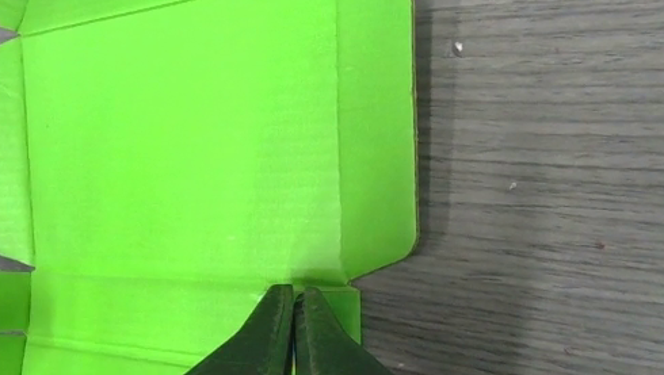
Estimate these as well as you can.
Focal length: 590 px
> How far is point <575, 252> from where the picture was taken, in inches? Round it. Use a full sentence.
In this image, the depth of point <575, 252> is roughly 5 in.
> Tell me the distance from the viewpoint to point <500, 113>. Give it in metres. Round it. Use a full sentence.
In camera coordinates, point <500, 113> has a depth of 0.12 m.
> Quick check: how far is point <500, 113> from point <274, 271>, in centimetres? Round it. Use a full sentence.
Point <500, 113> and point <274, 271> sit about 6 cm from each other.
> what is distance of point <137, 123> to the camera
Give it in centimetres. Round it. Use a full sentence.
The z-distance from the camera to point <137, 123> is 16 cm.
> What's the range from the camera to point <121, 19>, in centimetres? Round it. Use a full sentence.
The range from the camera to point <121, 19> is 16 cm.
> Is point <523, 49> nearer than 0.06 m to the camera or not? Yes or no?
No
